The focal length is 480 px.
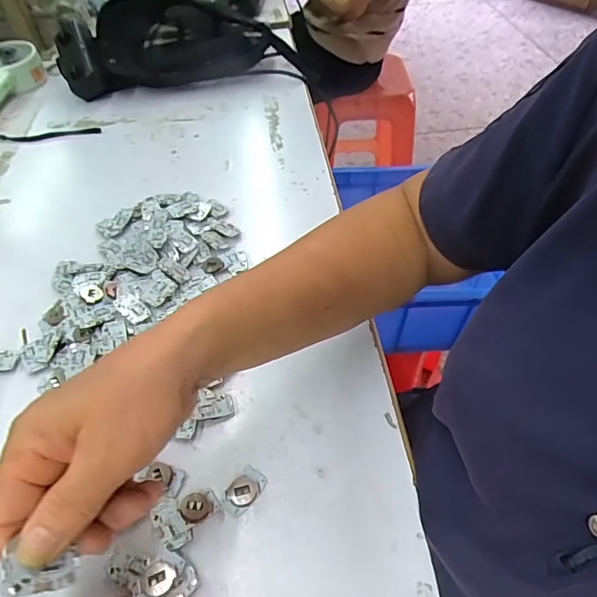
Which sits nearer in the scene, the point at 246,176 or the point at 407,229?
the point at 407,229

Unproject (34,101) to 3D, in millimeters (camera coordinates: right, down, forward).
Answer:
(-355, -264, 642)

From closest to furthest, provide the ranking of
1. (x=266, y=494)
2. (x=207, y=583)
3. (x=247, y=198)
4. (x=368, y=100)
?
1. (x=207, y=583)
2. (x=266, y=494)
3. (x=247, y=198)
4. (x=368, y=100)

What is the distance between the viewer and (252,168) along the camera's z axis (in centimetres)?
54.3

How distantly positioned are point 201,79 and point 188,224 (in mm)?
313

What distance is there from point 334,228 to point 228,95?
0.421 metres

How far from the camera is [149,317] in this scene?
387 mm

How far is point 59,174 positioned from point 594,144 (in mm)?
526

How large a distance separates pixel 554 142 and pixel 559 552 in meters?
0.187

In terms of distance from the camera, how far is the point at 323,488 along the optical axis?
315 millimetres

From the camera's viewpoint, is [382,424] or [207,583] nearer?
[207,583]

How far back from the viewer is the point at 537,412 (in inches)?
7.98

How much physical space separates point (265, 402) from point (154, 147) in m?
0.373

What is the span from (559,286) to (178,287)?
0.299 m

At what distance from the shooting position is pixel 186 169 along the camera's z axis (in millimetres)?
541

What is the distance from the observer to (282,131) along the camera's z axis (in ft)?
1.959

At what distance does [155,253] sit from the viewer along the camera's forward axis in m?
0.438

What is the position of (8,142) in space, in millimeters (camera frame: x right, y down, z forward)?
(-352, -189, 581)

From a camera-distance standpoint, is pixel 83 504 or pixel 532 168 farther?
pixel 532 168

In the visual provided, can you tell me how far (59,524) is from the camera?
20.9cm

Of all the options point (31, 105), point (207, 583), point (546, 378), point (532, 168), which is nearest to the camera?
point (546, 378)

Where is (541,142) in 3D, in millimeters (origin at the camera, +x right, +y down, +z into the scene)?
(122, -79, 239)

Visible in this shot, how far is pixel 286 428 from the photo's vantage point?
0.344 meters
